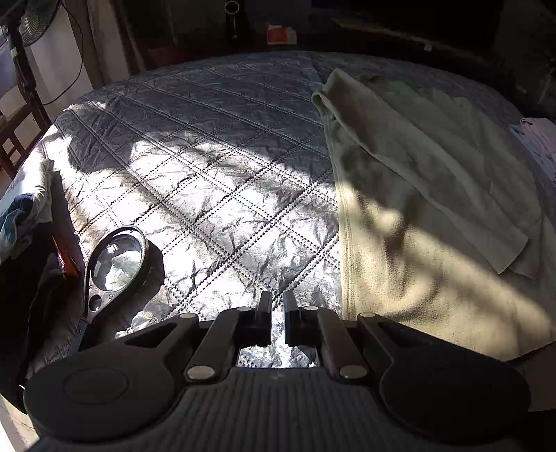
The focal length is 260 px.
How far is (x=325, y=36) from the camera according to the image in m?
1.01

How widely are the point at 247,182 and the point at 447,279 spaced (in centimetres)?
21.0

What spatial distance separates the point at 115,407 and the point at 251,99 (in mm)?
399

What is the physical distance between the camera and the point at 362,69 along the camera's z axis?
0.43 m

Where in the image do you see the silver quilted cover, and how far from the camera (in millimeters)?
(215, 194), 246 millimeters

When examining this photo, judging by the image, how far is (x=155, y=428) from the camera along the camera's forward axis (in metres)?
0.04

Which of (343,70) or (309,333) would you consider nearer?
(309,333)

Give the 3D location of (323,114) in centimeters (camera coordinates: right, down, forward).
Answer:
(6.2, -16.0, 31.1)

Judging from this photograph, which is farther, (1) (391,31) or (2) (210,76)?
(1) (391,31)

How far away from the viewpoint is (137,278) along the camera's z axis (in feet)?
0.62

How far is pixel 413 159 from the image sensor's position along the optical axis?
0.850 ft

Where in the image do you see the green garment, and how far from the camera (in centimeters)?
(416, 216), 21.9 centimeters

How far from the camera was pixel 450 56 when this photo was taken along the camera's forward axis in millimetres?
768

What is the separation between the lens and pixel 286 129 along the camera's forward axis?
0.30 metres

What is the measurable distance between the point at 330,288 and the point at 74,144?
0.47 meters

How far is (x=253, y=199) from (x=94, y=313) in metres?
0.18

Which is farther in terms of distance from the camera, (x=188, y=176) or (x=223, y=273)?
(x=188, y=176)

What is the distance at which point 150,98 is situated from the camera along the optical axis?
0.39 metres

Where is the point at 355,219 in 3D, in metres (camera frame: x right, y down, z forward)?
(0.067, -0.014, 0.213)
